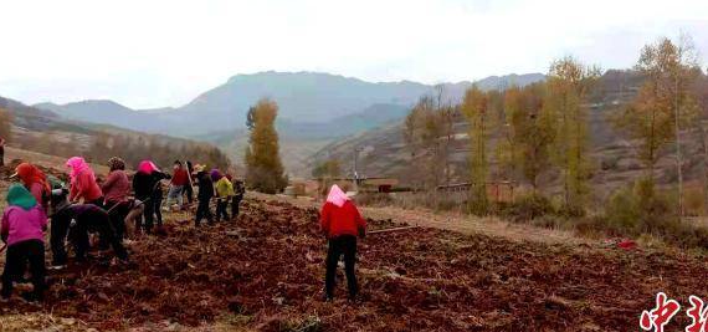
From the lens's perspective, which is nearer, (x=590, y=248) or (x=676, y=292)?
(x=676, y=292)

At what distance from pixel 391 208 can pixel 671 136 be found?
18.7 meters

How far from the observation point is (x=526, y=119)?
53.1 m

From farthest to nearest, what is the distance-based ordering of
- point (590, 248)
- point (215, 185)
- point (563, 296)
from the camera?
1. point (590, 248)
2. point (215, 185)
3. point (563, 296)

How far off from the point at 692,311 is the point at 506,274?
4.40m

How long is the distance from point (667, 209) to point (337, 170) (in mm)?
43991

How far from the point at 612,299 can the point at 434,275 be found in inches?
134

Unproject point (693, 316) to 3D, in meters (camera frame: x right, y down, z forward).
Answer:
(5.15, 2.28, 9.99)

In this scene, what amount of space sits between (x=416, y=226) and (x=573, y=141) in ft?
84.7

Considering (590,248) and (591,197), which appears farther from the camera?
(591,197)

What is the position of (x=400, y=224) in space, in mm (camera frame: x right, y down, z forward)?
(1777, 2226, 25340)

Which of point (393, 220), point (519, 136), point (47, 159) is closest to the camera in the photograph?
point (393, 220)

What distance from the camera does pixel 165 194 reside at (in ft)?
85.3

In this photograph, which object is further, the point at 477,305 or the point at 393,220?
the point at 393,220

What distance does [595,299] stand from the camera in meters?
12.2

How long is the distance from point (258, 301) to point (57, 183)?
4.74m

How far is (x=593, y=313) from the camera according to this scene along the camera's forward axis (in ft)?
34.6

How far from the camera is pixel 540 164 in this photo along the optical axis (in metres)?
52.4

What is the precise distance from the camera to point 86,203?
37.7 feet

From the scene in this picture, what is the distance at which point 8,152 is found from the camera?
4343 centimetres

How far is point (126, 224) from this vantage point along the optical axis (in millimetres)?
13525

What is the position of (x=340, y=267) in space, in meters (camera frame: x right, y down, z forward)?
(-0.25, 1.97, 12.88)

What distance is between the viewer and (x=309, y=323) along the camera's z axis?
8367mm
